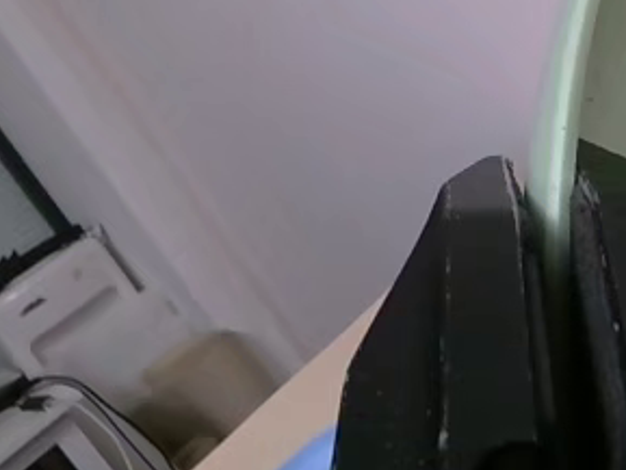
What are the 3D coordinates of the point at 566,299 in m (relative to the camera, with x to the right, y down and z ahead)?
(0.023, 0.006, 0.076)

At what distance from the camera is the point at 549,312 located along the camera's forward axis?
7.7 cm

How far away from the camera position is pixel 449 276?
0.070 meters

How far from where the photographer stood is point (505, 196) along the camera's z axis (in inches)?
3.02

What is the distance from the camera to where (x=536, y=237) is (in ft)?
0.257

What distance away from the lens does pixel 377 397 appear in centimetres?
6.6

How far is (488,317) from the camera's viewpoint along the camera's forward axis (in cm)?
6.7

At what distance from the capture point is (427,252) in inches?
2.95

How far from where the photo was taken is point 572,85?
8.0 cm

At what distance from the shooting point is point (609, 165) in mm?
77
